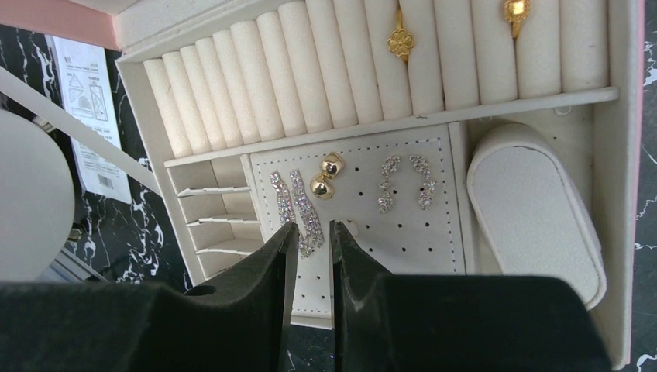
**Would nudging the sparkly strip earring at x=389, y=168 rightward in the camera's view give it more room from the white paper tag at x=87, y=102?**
yes

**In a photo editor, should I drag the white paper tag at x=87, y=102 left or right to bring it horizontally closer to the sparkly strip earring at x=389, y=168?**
right

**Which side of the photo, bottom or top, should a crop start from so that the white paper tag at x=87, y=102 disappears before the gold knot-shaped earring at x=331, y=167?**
top

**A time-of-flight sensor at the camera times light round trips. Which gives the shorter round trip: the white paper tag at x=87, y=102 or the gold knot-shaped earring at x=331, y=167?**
the gold knot-shaped earring

